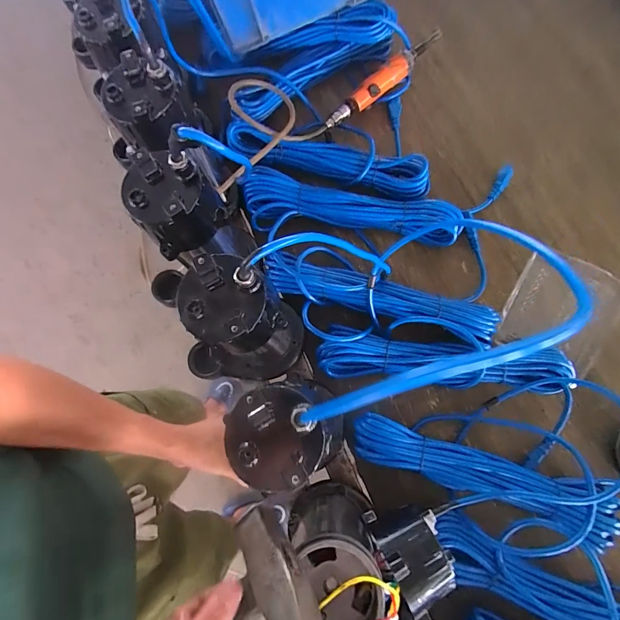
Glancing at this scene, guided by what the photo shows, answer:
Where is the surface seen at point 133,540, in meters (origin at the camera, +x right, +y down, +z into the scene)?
(-0.202, 0.264, 0.410)

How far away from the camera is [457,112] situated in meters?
0.607

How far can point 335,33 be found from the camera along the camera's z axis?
2.103ft

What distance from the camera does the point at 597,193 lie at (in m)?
0.630

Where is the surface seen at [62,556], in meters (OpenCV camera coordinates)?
(-0.222, 0.221, 0.322)

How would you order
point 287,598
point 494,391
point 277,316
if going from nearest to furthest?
point 287,598, point 277,316, point 494,391

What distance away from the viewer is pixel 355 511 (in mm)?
446

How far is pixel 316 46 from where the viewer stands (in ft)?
2.132

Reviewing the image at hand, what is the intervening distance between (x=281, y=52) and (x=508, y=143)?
0.436 m

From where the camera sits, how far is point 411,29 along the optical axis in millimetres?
935

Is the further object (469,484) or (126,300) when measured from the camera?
(126,300)

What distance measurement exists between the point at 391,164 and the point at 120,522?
0.610m

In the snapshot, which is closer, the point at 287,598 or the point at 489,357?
the point at 489,357

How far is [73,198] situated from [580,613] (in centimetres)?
188.3

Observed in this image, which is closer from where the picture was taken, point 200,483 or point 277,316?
point 277,316

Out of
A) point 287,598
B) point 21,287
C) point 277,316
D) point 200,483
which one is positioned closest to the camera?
point 287,598

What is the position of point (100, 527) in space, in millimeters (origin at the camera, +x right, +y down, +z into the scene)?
(-222, 230, 379)

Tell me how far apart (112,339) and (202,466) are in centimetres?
112.0

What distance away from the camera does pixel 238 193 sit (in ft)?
1.927

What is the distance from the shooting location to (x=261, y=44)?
637 millimetres

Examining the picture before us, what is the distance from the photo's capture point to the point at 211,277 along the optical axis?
328mm

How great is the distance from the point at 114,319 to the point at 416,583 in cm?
138.7

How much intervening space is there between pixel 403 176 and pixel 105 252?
140.3 centimetres
